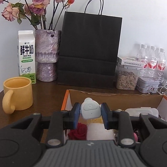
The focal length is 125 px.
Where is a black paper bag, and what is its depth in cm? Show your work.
Pixel: (90, 50)
Endpoints: (84, 86), (93, 14)
Span in the image = sqrt((93 - 84)^2 + (86 - 14)^2) = 73 px
Physical span: about 32.4 cm
Depth = focal length * physical span / span in the image = 125 * 32.4 / 73 = 55.5 cm
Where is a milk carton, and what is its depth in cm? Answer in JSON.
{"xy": [26, 56], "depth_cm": 46.7}
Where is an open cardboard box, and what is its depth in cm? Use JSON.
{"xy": [115, 98], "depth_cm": 37.0}
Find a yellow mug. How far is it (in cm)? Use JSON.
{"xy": [17, 93], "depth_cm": 30.7}
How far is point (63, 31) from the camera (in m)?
0.504
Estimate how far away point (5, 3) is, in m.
0.520
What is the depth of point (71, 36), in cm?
51.4
